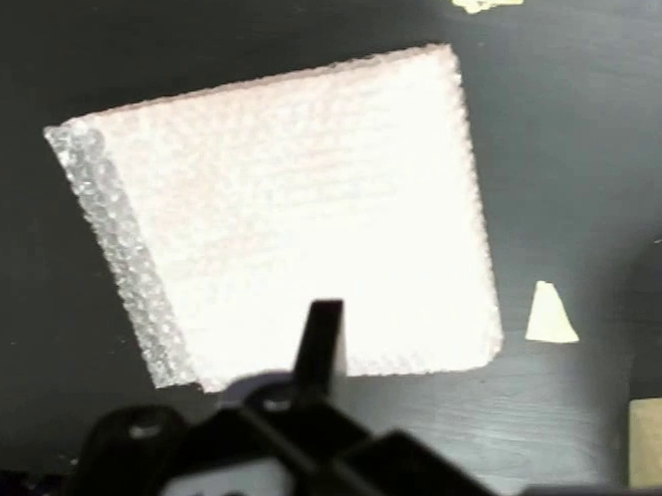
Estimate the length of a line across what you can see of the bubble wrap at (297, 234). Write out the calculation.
Physical size: about 26.6 cm
Endpoints: (110, 267), (480, 202)
Apparent size = sqrt((480 - 110)^2 + (267 - 202)^2) = 376 px
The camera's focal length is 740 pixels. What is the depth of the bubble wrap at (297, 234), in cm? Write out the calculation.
Depth = focal length * physical size / apparent size = 740 * 26.6 / 376 = 52.4 cm
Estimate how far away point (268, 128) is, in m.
0.472
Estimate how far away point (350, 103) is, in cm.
45.4
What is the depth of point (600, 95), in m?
0.485
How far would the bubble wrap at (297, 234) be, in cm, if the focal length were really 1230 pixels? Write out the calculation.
Depth = focal length * physical size / apparent size = 1230 * 26.6 / 376 = 87.0 cm
